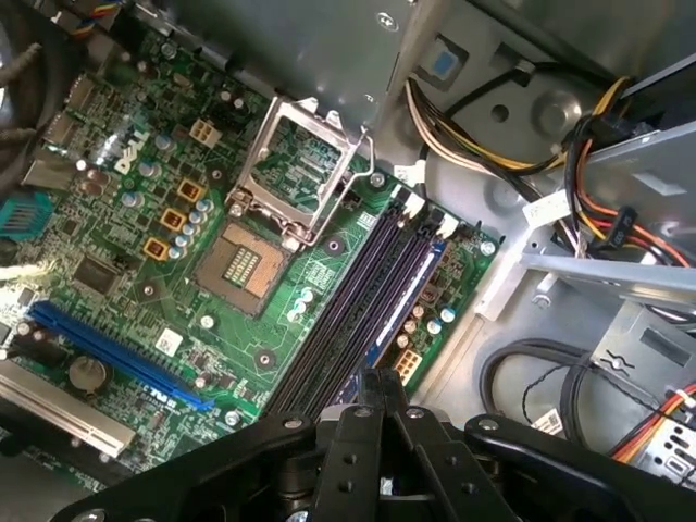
If the square chip socket and the ram were swept rightward together in the camera's view, which of the square chip socket or the ram would be at the back, liable to be bumped from behind? Answer: The square chip socket.
If this image were rotated a full 360 degrees, on which side of the square chip socket would the ram be, right or left? Answer: Right.
